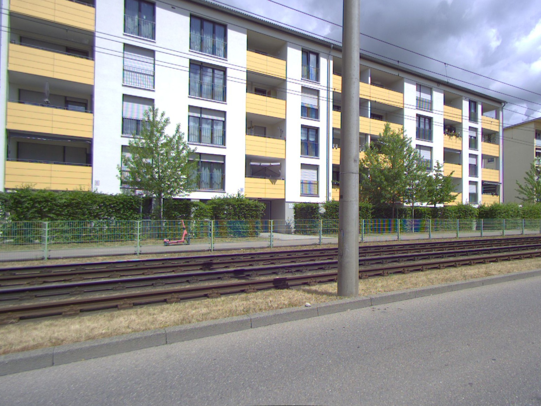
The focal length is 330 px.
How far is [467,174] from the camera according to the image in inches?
1315

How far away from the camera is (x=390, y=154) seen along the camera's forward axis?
24.3 m

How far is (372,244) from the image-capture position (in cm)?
1441

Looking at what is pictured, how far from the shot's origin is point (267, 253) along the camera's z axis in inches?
478

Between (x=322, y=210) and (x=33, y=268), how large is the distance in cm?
1596

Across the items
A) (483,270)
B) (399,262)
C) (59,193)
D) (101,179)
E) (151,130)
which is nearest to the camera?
(483,270)

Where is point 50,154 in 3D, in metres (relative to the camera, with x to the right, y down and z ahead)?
(-12.20, -2.58, 19.34)

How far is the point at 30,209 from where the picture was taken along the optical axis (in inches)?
568

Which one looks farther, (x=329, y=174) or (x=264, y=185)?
(x=329, y=174)

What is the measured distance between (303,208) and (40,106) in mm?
14986

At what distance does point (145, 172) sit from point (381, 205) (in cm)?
1692

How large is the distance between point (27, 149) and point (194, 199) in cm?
909

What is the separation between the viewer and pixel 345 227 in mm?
5556

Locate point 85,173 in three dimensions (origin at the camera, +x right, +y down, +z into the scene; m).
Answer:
(-9.70, -1.49, 18.11)

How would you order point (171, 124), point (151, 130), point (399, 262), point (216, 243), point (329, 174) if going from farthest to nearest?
1. point (329, 174)
2. point (171, 124)
3. point (151, 130)
4. point (216, 243)
5. point (399, 262)

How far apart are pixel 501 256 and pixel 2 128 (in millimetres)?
22096

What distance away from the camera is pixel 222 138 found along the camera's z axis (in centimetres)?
2162

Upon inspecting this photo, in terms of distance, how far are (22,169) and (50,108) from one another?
321 centimetres

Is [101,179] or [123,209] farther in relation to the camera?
[101,179]

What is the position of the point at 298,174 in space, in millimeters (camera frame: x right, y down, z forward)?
(2018, -1978, 23961)

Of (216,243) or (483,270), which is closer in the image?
(483,270)

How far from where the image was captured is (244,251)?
11632mm

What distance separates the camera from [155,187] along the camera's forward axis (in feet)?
54.9
